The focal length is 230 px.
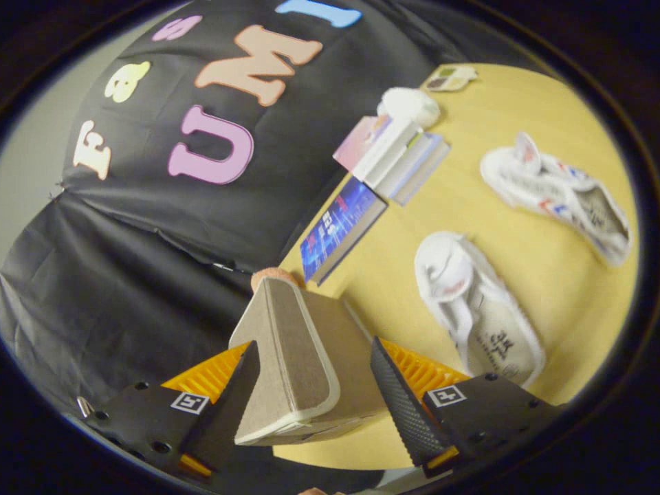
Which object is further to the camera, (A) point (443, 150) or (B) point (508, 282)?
(A) point (443, 150)

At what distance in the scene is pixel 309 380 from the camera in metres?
0.179

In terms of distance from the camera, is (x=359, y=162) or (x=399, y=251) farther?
(x=359, y=162)

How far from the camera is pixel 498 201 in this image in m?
0.245

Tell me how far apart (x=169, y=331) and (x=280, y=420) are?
0.668m

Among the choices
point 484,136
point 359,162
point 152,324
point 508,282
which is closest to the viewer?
point 508,282

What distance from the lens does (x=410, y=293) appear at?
314 mm

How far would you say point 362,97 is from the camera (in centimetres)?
56.9

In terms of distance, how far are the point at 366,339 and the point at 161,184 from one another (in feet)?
2.988

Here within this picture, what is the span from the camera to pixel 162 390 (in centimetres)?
5.7

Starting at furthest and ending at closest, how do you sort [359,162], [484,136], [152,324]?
[152,324]
[359,162]
[484,136]

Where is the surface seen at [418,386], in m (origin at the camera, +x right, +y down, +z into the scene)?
(0.045, 0.076, 0.083)

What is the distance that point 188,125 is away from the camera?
54.7cm

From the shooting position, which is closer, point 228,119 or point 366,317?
point 366,317

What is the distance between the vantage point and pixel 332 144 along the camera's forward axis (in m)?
0.692

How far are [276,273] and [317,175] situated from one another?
43.0 cm

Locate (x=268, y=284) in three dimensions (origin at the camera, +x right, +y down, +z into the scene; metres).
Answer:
(-0.091, 0.062, 0.321)

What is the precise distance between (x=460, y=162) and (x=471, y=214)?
12.4 centimetres

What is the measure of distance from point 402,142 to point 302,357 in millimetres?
395

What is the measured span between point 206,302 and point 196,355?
0.263m

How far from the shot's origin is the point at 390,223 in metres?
0.414

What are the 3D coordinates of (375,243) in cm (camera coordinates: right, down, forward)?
(8.7, -1.0, 42.5)

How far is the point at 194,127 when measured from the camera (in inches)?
21.99
